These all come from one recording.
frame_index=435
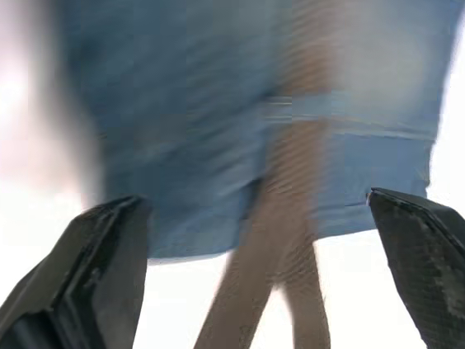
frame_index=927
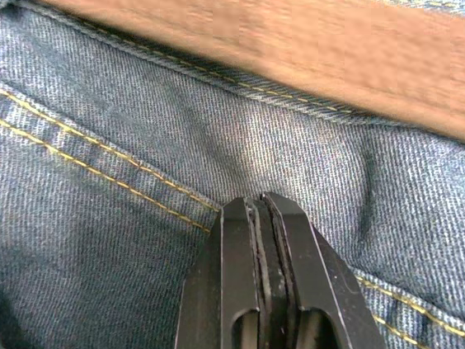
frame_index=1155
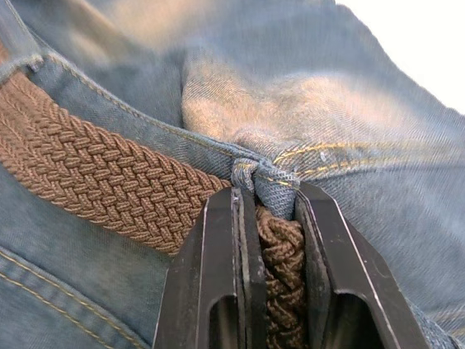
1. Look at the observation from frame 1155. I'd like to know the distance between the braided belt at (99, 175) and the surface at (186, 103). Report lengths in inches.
Approximately 1.9 inches
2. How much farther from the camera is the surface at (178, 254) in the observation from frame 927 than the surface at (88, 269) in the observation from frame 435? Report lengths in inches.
1.3 inches
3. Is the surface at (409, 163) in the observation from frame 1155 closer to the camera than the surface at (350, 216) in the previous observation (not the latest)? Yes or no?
No
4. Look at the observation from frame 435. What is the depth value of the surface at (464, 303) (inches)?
Approximately 2.4 inches
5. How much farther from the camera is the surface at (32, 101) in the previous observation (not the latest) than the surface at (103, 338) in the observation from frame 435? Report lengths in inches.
1.3 inches
